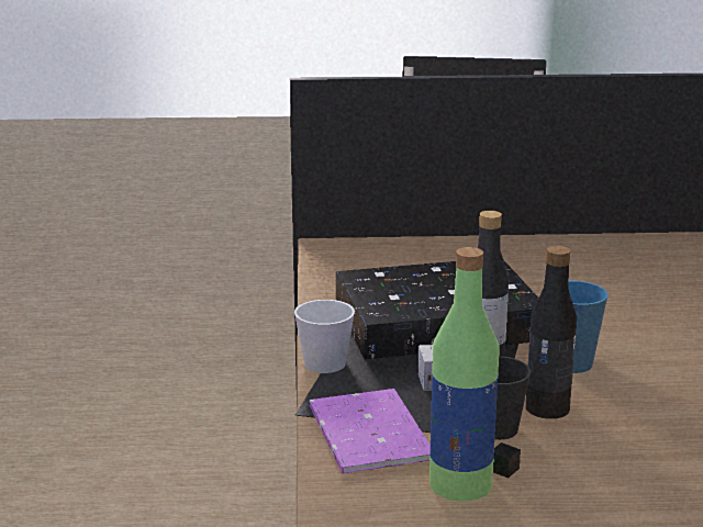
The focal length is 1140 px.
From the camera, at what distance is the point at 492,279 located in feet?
5.224

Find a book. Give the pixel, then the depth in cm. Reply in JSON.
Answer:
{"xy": [370, 430], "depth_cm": 147.2}

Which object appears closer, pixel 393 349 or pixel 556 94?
pixel 393 349

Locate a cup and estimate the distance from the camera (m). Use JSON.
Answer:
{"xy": [324, 338], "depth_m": 1.611}

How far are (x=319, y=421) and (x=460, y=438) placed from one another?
0.831ft

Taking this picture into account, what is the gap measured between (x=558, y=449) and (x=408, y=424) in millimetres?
195

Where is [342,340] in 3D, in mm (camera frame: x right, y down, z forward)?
(-13, 110, 1624)

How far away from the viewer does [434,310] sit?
1.707m

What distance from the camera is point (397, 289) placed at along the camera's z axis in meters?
1.781

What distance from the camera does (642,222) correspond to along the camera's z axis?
217.0 centimetres

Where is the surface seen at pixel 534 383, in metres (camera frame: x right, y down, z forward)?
(0.243, 0.160, 1.513)

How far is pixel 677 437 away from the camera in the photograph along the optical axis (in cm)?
147.5

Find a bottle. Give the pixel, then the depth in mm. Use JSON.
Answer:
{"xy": [464, 390], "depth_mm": 1287}

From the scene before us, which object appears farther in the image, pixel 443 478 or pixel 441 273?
pixel 441 273

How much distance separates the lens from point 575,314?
4.866 ft

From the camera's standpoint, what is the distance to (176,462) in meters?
2.873

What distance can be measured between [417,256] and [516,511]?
80.7cm

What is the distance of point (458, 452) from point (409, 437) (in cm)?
14.7

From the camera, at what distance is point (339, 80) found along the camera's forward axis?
2.044m

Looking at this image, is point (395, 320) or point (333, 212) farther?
point (333, 212)
